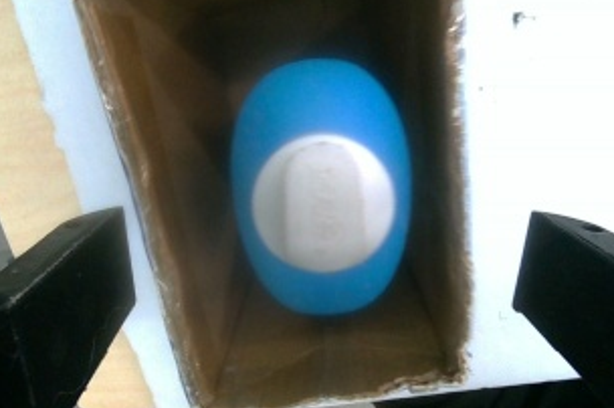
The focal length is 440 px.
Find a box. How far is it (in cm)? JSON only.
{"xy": [188, 33], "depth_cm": 20.7}
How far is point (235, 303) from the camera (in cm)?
21.0
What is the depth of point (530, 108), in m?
0.267
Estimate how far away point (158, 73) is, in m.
0.159
